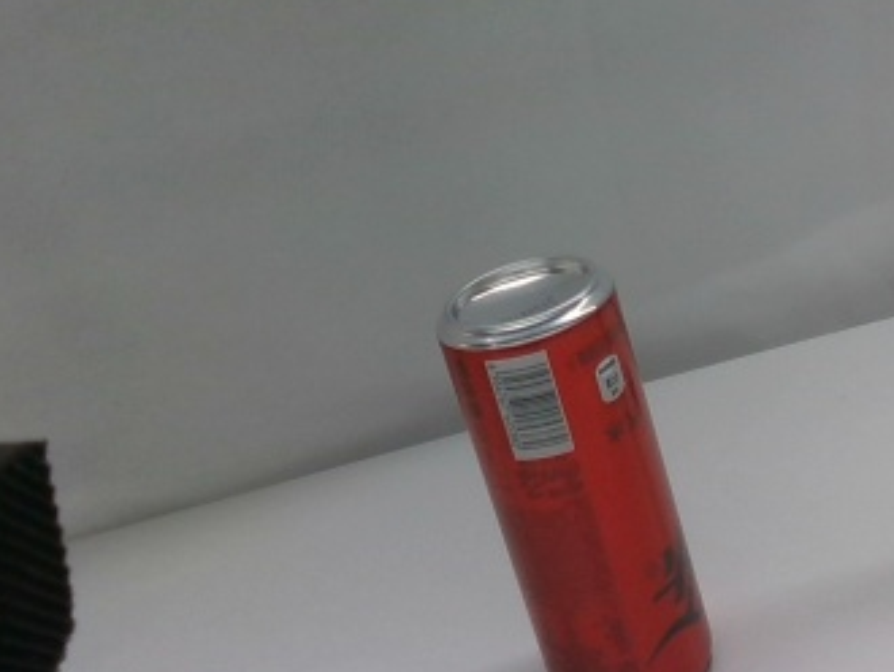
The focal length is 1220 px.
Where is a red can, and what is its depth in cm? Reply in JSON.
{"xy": [535, 329], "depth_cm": 33.5}
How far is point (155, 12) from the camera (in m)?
0.548
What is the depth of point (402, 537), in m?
0.528
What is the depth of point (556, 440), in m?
0.342
